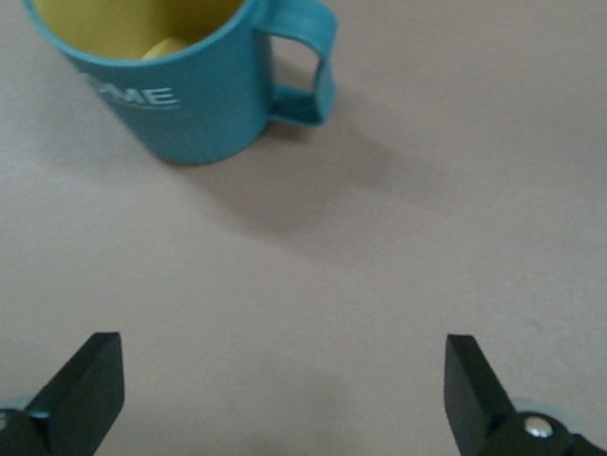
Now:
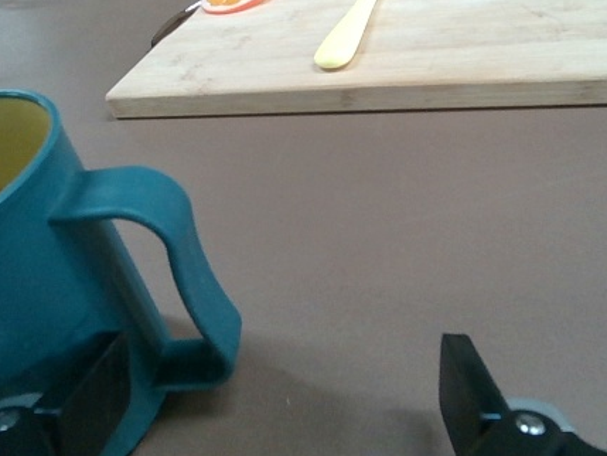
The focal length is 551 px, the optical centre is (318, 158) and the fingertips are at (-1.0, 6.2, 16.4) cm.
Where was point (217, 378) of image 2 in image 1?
[310, 122]
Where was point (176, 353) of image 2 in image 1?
[284, 97]
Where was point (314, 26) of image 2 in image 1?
out of view
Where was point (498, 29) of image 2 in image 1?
out of view
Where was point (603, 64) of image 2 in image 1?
out of view
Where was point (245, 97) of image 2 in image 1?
out of view
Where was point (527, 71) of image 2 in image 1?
out of view
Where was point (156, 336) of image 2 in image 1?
[273, 82]
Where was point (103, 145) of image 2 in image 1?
out of view
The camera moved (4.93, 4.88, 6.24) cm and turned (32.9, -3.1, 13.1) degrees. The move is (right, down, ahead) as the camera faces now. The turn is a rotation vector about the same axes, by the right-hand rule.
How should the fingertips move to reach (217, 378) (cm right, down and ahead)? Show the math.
Match in image 1: (310, 122)
Lens distortion: small
Corrected for the turn = (310, 122) rotated by (-32.9, 3.1, -13.1) degrees = (373, 462)
Parallax in x = 373 - 217 = 156 px
Pixels from centre = 373 - 318 = 55 px
Depth = (focal length * move right - pixels from centre * move ahead) / parallax = (551 * 4.93 - 55 * 6.24) / 156 = (2716.43 - 343.2) / 156 = 2373.23 / 156 = 15.2 cm
Right of the camera = (x - centre x) * depth / focal length = (217 - 318) * 15.2 / 551 = -2.8 cm
Down from the camera = (y - centre y) * depth / focal length = (378 - 158) * 15.2 / 551 = 6.1 cm
Offset = (right, down, depth) - fingertips = (-2.8, 6.1, 15.2) - (-1.0, 6.2, 16.4) = (-1.8, -0.1, -1.2) cm
Is that point where the fingertips would close? yes
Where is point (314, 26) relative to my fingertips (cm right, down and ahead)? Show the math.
Match in image 1: out of view, so can't triangulate
Estimated depth ≈ 36.0 cm
Right of the camera = (x - centre x) * depth / focal length = (314 - 318) * 36.0 / 551 = -0.3 cm
Down from the camera = (y - centre y) * depth / focal length = (26 - 158) * 36.0 / 551 = -8.6 cm
Offset = (right, down, depth) - fingertips = (-0.3, -8.6, 36.0) - (-1.0, 6.2, 16.4) = (0.7, -14.8, 19.6) cm
Is that point where the fingertips would close? no
